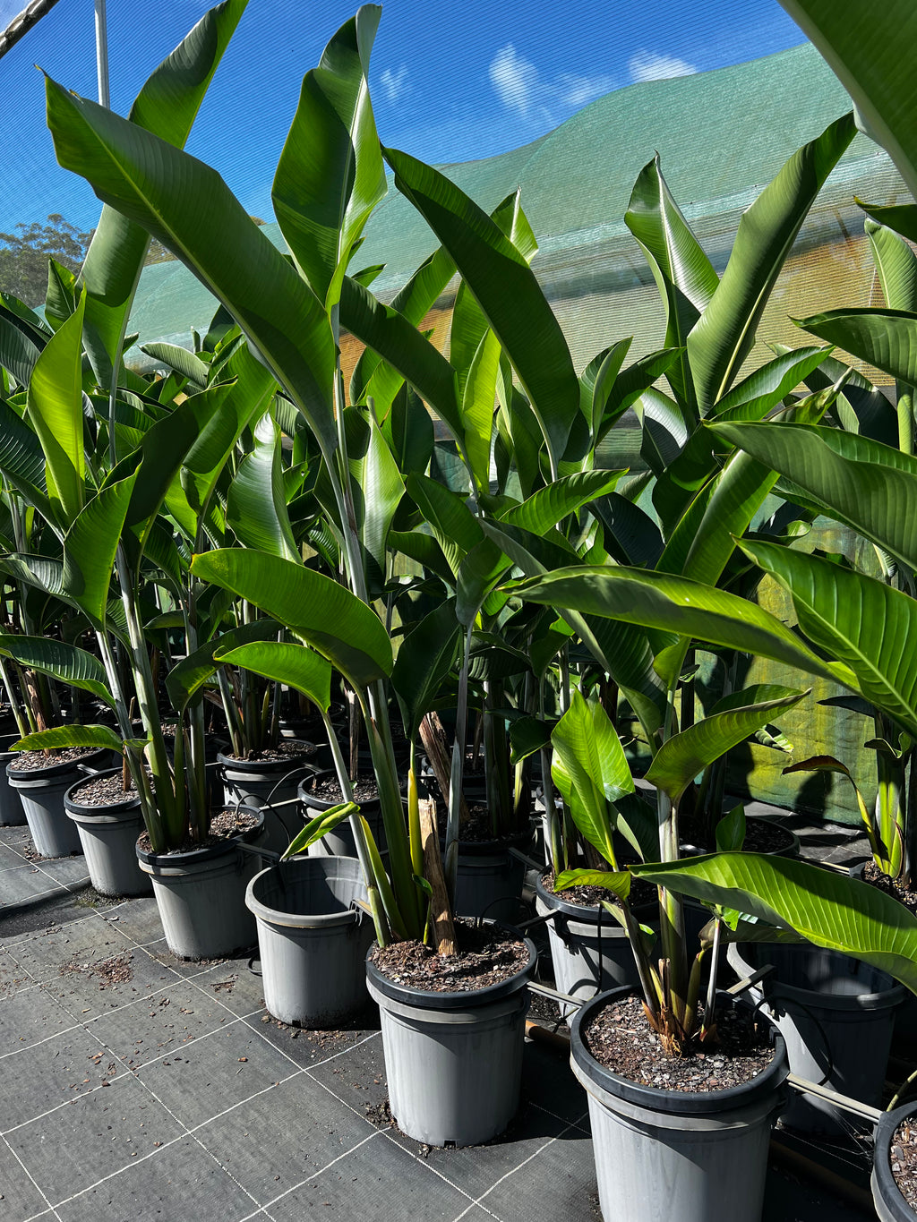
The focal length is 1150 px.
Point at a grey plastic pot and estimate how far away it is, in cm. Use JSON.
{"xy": [452, 1055], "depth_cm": 192.6}
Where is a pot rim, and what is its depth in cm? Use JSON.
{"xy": [658, 1092], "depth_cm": 161.2}
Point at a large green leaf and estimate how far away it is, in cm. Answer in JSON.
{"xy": [204, 244], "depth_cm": 159.4}
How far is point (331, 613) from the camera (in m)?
1.74
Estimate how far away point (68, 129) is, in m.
1.48
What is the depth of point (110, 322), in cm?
242.0
